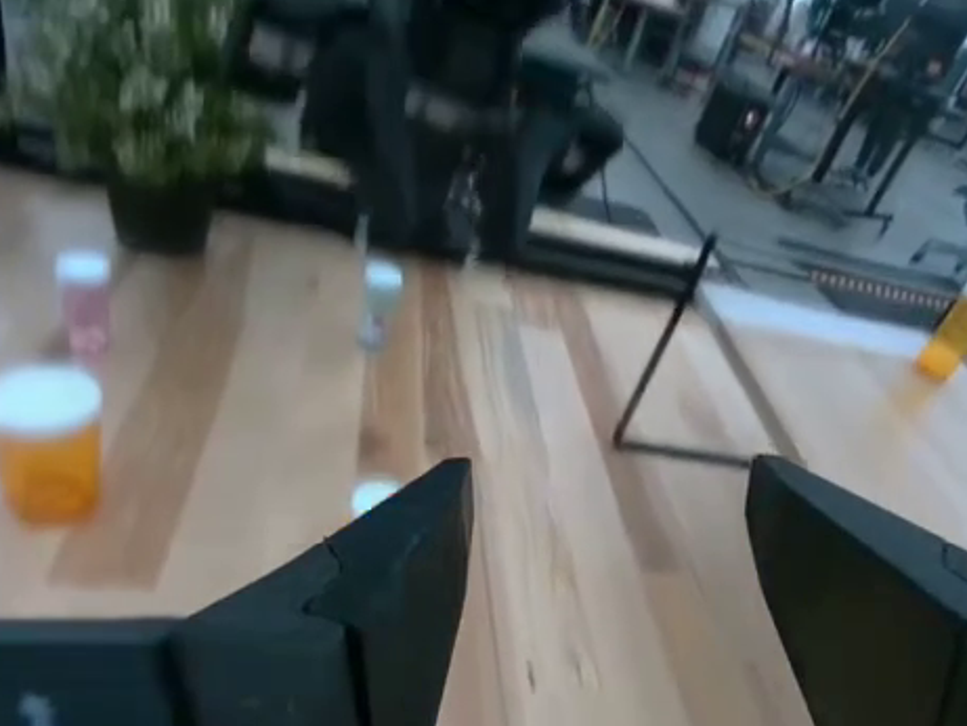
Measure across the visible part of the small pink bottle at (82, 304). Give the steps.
Real size ≈ 6.8 cm
Edge pixels: (82, 250), (82, 357)
Apparent size = 357 − 250 = 107 px
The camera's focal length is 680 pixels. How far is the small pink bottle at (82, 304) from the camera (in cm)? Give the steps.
Distance = focal length × real size / apparent size = 680 × 6.8 / 107 = 43.2 cm
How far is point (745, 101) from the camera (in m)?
4.739
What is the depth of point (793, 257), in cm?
367.5
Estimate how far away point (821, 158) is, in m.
4.731
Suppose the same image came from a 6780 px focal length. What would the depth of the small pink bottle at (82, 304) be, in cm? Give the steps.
Distance = focal length × real size / apparent size = 6780 × 6.8 / 107 = 430.9 cm
